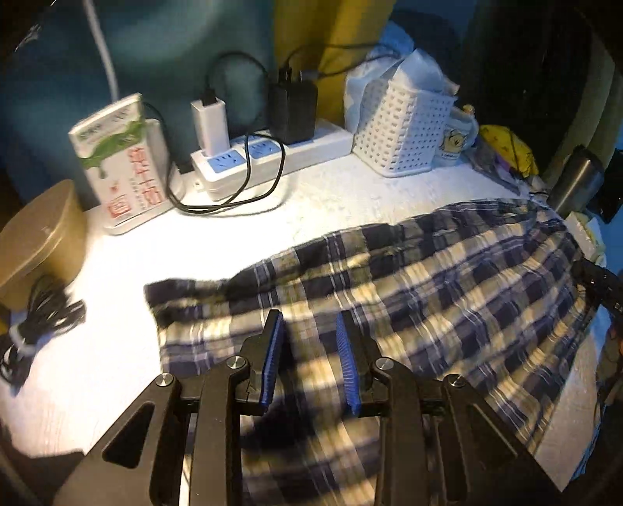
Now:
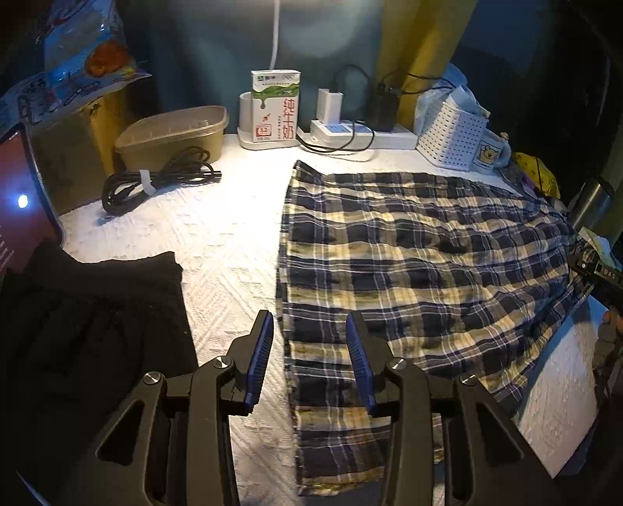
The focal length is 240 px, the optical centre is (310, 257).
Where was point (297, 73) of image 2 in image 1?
[132, 103]
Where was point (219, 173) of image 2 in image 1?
[79, 306]
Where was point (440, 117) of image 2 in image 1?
[386, 104]
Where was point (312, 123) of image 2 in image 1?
[192, 158]
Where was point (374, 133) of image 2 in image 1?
[284, 150]
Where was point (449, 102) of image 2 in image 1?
[398, 81]
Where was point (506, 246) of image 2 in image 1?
[507, 321]
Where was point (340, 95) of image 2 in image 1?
[220, 107]
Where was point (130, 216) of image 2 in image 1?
[30, 388]
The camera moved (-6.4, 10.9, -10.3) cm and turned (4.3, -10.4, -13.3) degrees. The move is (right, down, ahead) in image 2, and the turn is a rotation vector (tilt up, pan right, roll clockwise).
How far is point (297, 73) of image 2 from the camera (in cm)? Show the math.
In image 1: (132, 103)
Lens distortion: too large to triangulate
Depth by eye ≈ 24.5 cm
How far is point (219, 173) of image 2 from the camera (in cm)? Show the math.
In image 1: (79, 306)
Lens distortion: too large to triangulate
Depth by eye ≈ 25.8 cm
